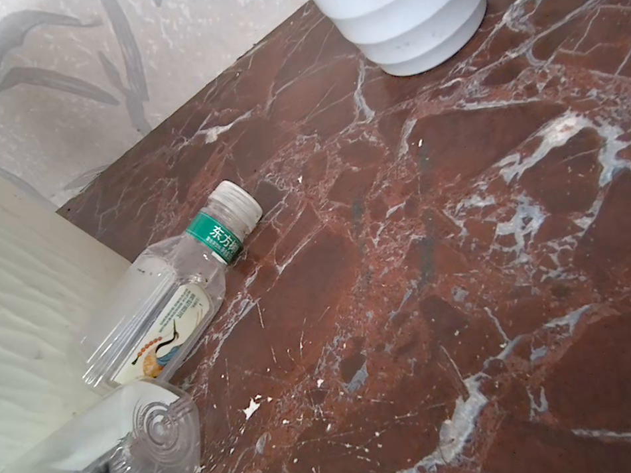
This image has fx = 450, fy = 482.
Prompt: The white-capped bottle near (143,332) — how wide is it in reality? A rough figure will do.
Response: approximately 7 cm

